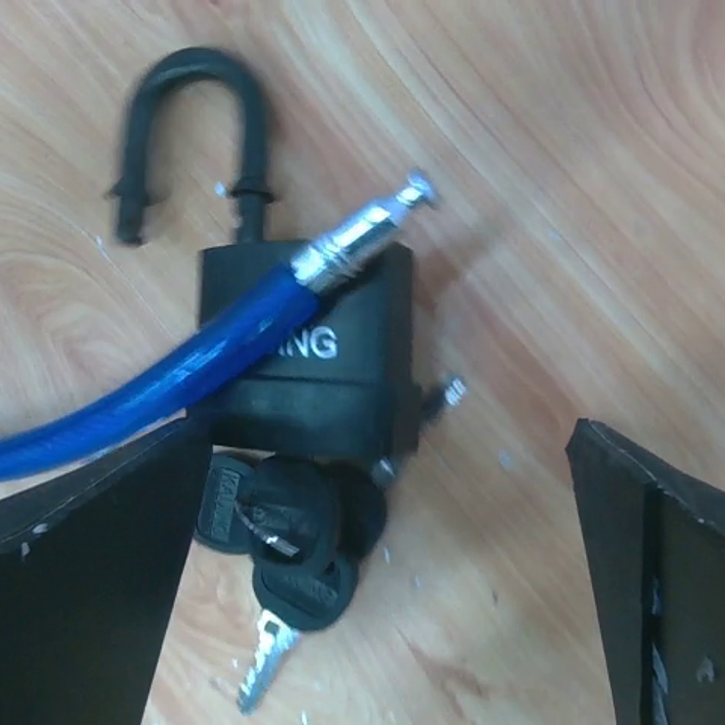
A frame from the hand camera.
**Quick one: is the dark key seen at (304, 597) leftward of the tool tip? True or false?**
True

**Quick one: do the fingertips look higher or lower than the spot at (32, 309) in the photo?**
Lower

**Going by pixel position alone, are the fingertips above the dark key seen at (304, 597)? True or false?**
True

